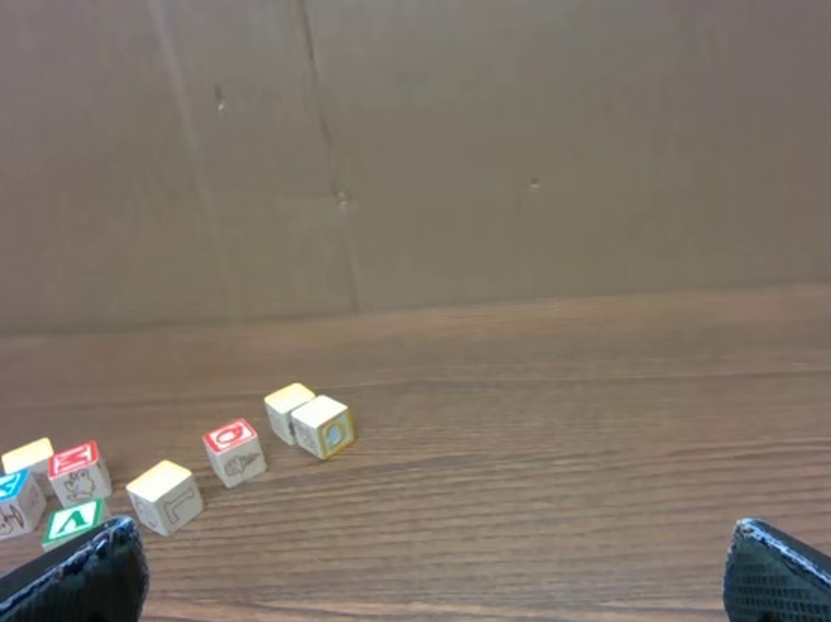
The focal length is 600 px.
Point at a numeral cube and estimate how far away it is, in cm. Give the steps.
Position in the image: (322, 426)
Opposite edges: (311, 402), (336, 452)
Span in the image = √((336 - 311)² + (452 - 402)²) = 56 px
Real span ≈ 3.9 cm
Depth = focal length · real span / span in the image = 600 · 3.9 / 56 = 41.8 cm
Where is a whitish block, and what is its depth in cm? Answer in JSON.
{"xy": [6, 502], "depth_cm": 37.6}
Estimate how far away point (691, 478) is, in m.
0.358
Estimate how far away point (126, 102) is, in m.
0.590
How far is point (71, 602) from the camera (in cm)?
7.6
